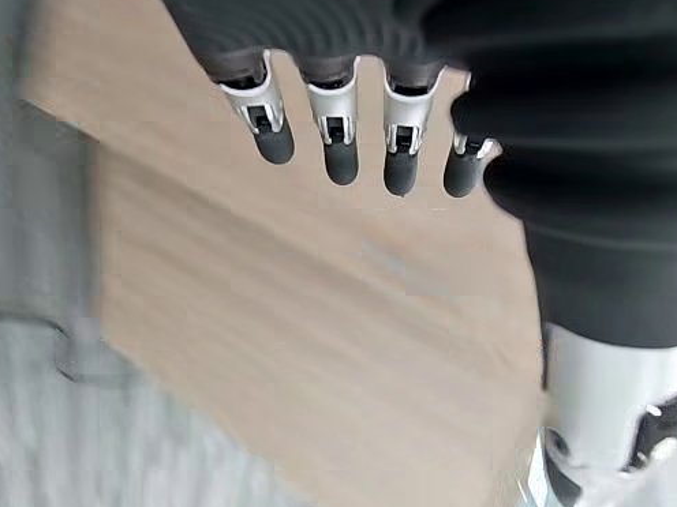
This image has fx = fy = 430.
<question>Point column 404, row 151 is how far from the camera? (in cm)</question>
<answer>Roughly 16.8 cm from the viewpoint.</answer>
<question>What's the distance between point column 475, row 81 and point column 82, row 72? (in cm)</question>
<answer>Roughly 76.6 cm in a straight line.</answer>
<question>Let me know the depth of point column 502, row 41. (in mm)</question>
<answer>55 mm or so.</answer>
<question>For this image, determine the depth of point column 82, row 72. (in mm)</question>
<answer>It's roughly 684 mm from the lens.</answer>
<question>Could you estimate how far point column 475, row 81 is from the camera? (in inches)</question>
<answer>Point column 475, row 81 sits about 2.6 in away.</answer>
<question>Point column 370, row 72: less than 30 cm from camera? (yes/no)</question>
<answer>No</answer>
